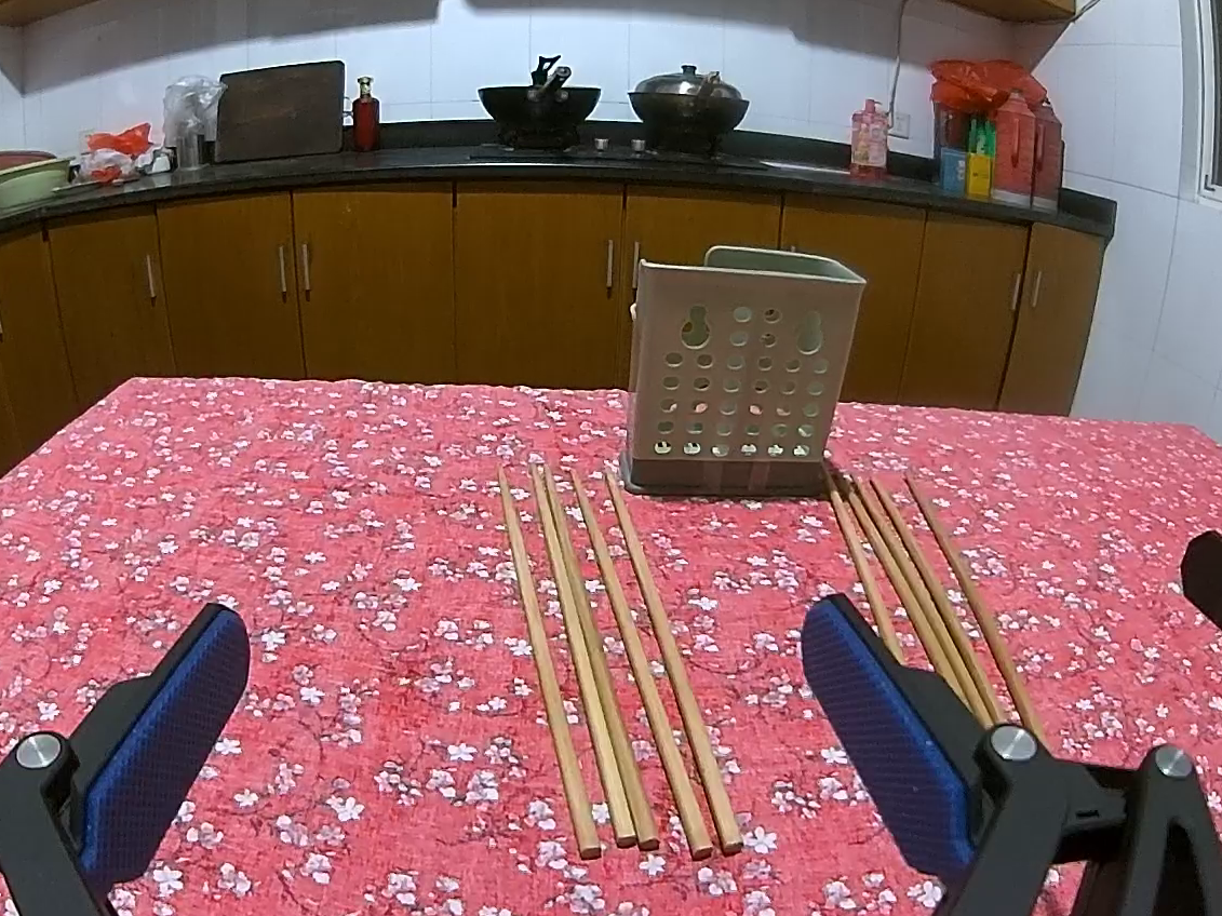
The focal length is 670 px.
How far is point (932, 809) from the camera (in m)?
0.060
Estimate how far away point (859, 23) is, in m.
1.702
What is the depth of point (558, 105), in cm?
151.0
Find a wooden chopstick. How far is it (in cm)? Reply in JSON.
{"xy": [711, 778], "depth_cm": 21.3}
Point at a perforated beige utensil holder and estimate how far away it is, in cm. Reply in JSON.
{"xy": [741, 344], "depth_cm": 36.4}
